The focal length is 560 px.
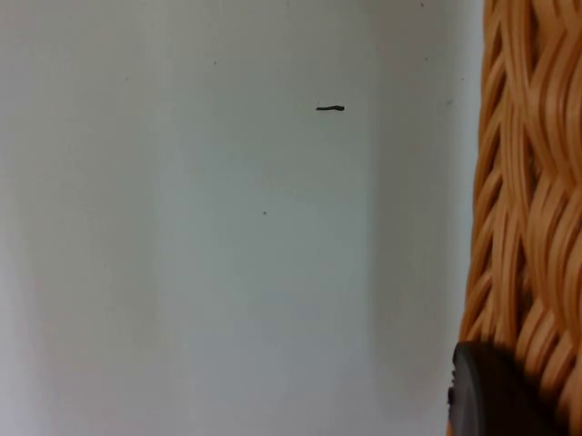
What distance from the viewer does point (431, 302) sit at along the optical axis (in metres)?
0.32

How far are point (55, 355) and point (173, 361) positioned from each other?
5.0cm

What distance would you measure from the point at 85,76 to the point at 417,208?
0.17 meters

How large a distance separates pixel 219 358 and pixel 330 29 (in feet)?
0.53

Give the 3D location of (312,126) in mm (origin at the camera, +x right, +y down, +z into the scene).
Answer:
(8, -47, 258)

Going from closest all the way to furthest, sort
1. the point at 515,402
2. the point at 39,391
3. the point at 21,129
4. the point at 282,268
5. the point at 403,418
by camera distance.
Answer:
the point at 515,402, the point at 21,129, the point at 39,391, the point at 282,268, the point at 403,418

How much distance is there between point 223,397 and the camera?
273mm

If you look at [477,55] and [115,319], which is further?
[477,55]

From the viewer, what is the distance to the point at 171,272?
247 millimetres

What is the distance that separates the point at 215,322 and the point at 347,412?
0.325ft

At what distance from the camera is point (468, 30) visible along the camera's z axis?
11.15 inches

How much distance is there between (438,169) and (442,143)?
13 millimetres

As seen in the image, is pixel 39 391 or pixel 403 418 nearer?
pixel 39 391

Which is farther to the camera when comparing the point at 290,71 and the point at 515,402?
the point at 290,71

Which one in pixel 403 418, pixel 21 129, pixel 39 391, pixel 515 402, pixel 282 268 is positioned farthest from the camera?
pixel 403 418

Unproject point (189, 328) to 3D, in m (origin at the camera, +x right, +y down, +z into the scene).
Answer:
(-0.048, 0.046, 0.257)

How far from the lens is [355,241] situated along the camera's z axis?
284mm

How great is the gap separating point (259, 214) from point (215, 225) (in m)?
0.02

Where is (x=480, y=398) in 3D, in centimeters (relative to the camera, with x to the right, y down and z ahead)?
(3.8, 3.5, 11.5)

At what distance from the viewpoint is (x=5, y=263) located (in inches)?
8.58

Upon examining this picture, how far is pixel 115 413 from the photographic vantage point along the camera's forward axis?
25.2 centimetres

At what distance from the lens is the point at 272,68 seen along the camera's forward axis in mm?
243

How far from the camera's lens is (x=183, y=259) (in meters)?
0.25
